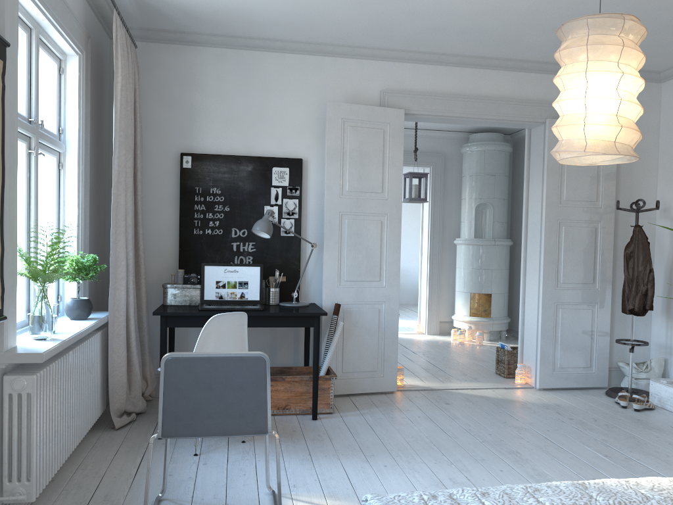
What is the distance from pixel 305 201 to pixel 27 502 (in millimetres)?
2927

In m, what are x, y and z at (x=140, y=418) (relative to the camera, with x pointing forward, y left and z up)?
(4.01, 1.35, -1.07)

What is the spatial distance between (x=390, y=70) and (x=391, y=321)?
2.08 metres

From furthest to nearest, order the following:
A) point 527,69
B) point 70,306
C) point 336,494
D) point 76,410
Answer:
point 527,69 > point 70,306 > point 76,410 > point 336,494

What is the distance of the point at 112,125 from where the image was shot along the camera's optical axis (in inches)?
176

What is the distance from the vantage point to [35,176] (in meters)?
3.06

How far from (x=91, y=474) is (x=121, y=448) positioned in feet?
1.25

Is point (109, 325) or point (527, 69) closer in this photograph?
point (109, 325)

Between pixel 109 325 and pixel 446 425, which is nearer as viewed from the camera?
pixel 109 325

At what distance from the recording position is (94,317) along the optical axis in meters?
3.53

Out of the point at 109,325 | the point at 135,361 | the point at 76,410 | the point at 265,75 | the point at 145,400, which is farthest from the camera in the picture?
the point at 265,75

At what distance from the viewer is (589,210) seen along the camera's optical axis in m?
5.08

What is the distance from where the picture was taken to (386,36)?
4.43 m

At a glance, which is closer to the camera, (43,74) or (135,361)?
(43,74)

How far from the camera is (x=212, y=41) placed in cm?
450

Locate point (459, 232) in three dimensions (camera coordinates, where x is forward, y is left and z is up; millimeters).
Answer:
(8162, -1717, 431)

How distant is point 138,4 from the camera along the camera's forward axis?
3.94 m

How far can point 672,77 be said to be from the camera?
5.10 metres

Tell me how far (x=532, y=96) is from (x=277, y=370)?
3.17 meters

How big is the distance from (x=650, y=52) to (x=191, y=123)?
3685mm

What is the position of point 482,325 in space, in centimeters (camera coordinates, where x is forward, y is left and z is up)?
(761, -190, -81)

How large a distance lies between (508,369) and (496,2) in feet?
10.8

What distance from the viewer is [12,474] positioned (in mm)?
2457
